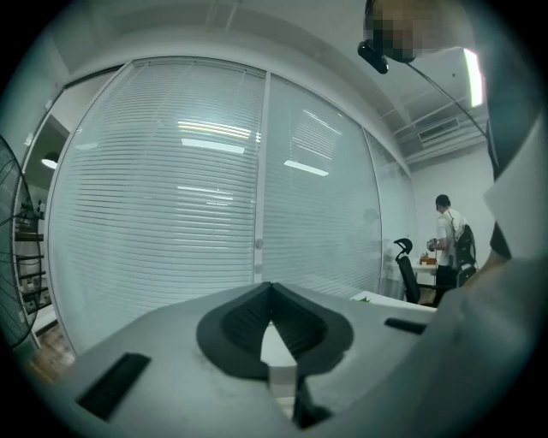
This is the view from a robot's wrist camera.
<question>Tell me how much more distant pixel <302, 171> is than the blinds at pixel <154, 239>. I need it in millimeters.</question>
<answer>282mm</answer>
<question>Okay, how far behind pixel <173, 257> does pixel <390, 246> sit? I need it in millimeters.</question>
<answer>665mm</answer>
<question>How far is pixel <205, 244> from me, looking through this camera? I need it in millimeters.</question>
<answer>429mm</answer>
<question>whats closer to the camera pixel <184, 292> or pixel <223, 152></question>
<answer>Pixel <184, 292></answer>
